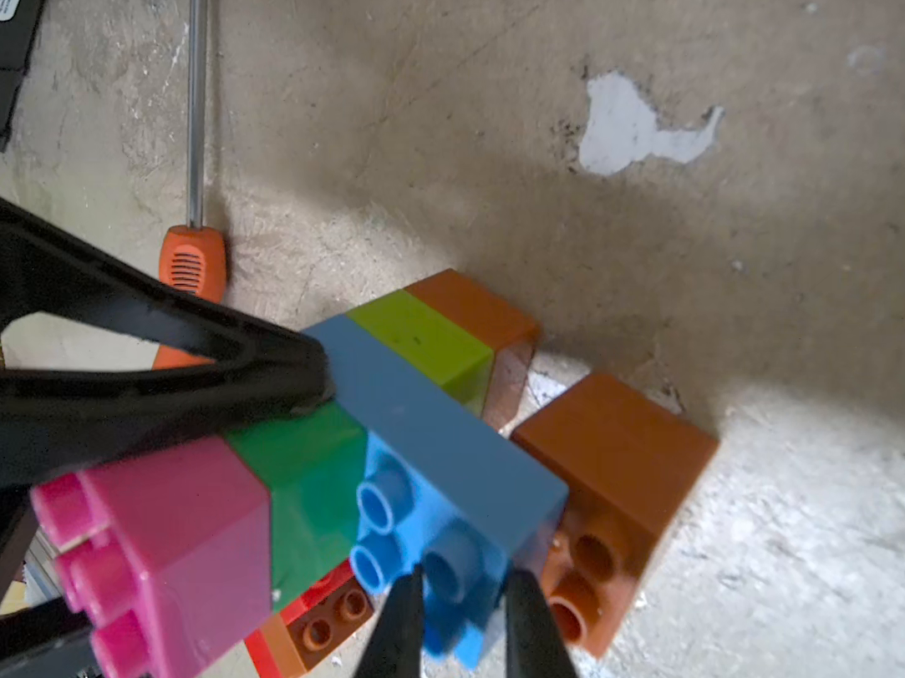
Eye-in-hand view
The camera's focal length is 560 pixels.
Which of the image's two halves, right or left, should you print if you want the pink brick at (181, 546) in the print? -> left
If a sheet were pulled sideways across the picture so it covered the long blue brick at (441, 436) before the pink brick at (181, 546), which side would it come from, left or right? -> right
